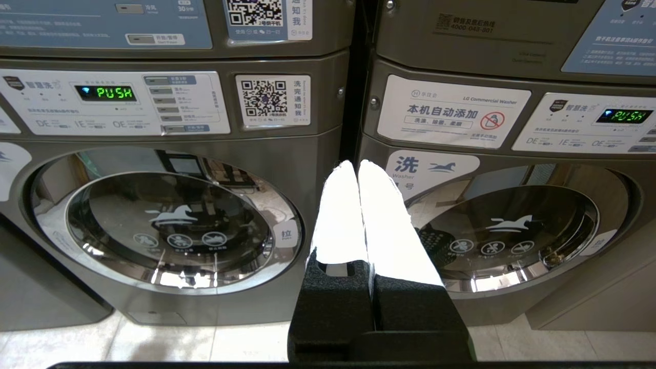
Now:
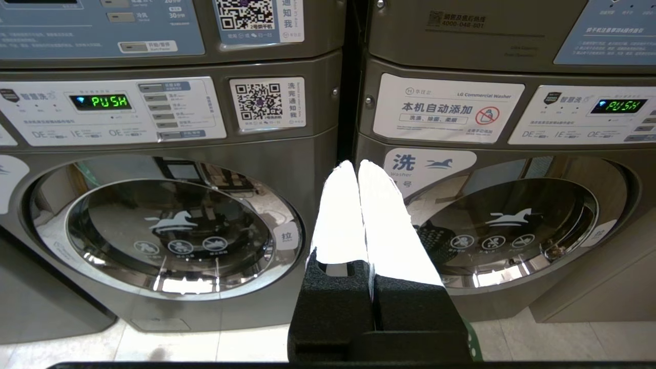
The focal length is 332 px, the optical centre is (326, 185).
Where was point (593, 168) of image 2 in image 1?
[595, 177]
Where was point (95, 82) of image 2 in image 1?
[100, 72]
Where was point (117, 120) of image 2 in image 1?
[121, 111]
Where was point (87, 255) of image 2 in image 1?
[86, 246]
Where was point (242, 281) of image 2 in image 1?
[240, 277]
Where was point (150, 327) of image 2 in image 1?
[146, 320]
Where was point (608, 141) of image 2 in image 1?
[611, 151]
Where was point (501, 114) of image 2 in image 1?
[507, 119]
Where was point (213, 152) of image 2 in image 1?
[216, 148]
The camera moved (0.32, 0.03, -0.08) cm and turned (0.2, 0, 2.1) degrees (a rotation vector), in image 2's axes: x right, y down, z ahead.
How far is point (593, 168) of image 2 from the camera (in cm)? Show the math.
Same point in image 1: (595, 177)
Lens distortion: too large to triangulate
Depth ~ 61.1 cm
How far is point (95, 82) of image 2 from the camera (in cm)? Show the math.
Same point in image 1: (100, 72)
Lens distortion: small
Corrected for the turn = (100, 72) rotated by (-0.2, 0, -2.1) degrees = (96, 82)
Disparity in x = 96 - 95 = 1 px, too small to triangulate
Depth ~ 41.5 cm
